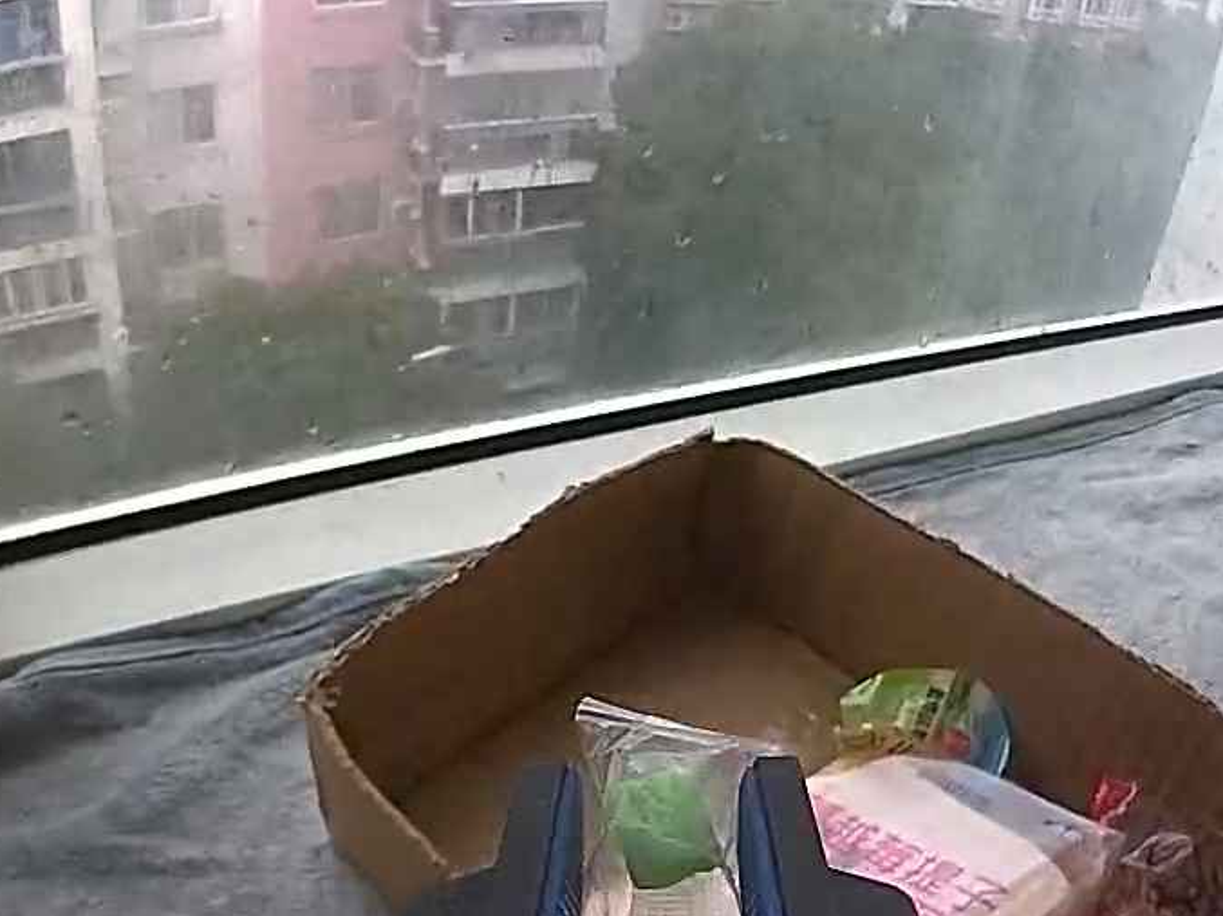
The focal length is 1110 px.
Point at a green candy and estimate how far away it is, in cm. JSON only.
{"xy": [665, 841], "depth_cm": 12.6}
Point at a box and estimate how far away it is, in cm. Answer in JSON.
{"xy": [716, 580], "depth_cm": 37.5}
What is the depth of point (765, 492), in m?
0.35
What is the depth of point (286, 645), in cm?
33.4
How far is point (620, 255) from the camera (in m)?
0.38
